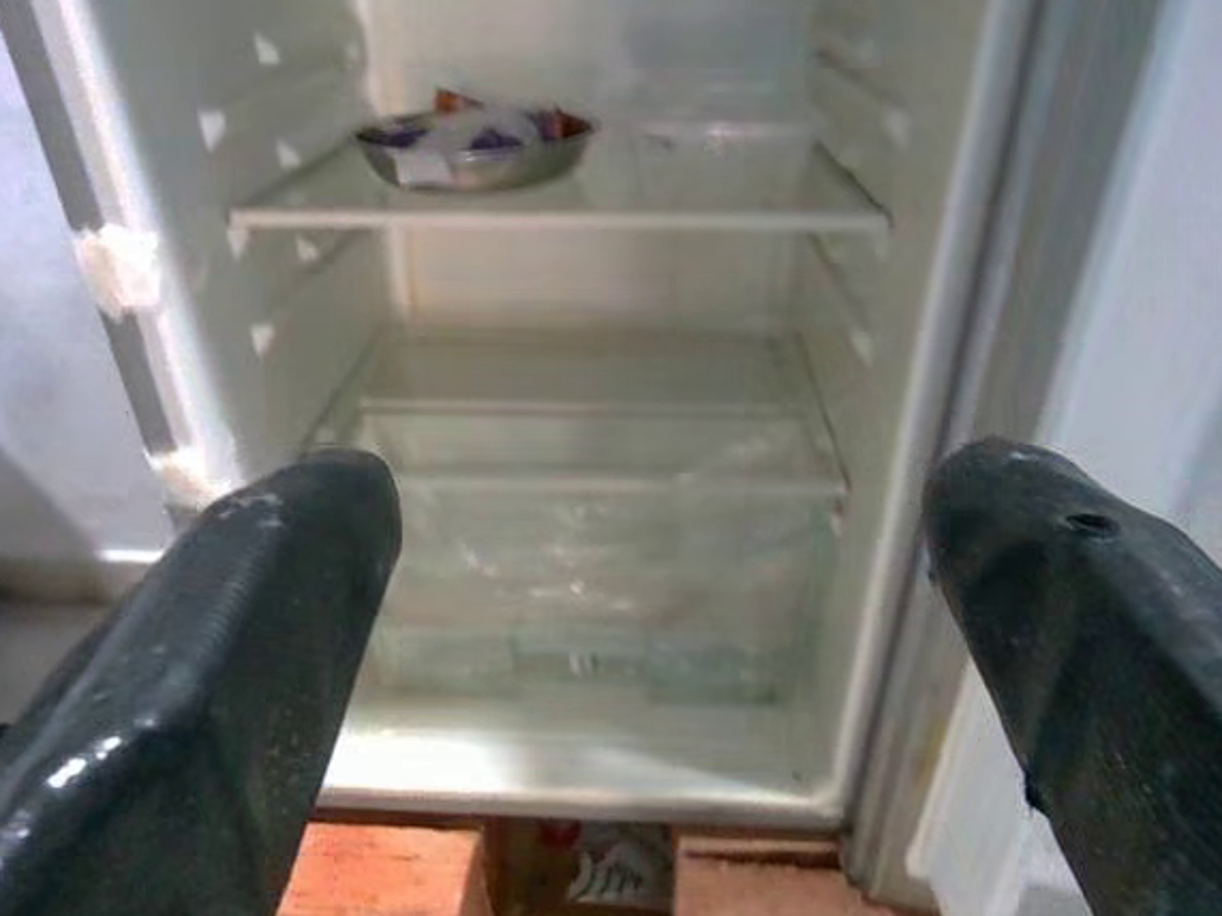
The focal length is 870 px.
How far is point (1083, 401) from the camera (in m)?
0.323
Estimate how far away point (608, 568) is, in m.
0.635
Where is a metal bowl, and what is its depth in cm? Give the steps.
Pixel: (478, 142)
Edges: (358, 141), (587, 141)
Apparent size = 587 − 358 = 229 px
Actual size ≈ 13.7 cm
Distance from the camera = focal length × actual size ÷ apparent size = 870 × 13.7 ÷ 229 = 52.0 cm
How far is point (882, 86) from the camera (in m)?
0.469
